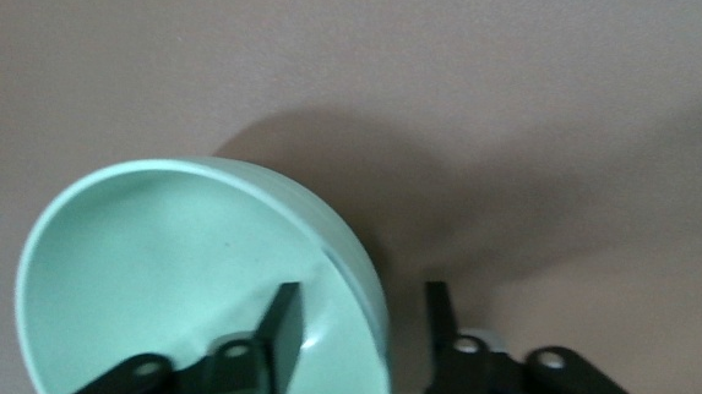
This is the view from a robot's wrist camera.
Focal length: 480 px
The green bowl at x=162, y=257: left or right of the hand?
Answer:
left
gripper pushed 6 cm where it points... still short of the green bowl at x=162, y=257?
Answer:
no
